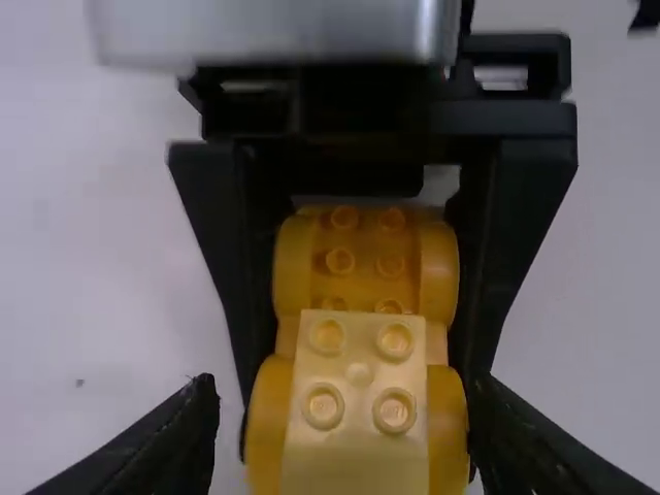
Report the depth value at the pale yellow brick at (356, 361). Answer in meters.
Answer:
0.09
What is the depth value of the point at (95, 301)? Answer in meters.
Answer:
0.15
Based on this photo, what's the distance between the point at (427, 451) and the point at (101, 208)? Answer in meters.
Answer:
0.16
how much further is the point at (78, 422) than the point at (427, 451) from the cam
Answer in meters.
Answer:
0.04
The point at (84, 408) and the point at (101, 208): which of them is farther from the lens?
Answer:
point at (101, 208)
